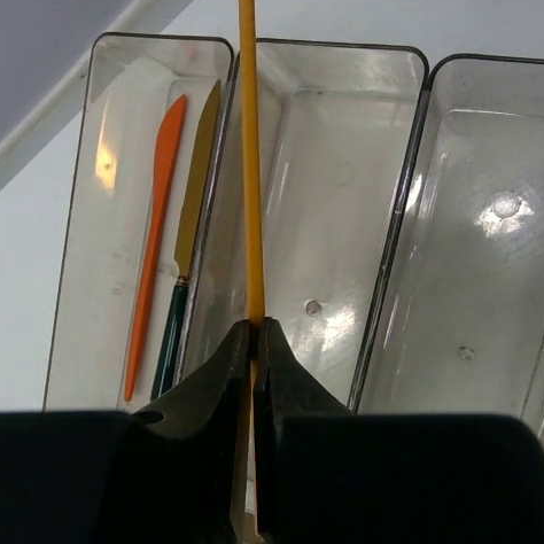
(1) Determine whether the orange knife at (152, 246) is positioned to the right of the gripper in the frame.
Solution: No
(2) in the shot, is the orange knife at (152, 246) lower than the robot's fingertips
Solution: No
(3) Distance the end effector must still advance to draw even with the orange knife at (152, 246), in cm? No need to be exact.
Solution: 11 centimeters
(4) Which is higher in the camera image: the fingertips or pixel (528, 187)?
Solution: Pixel (528, 187)
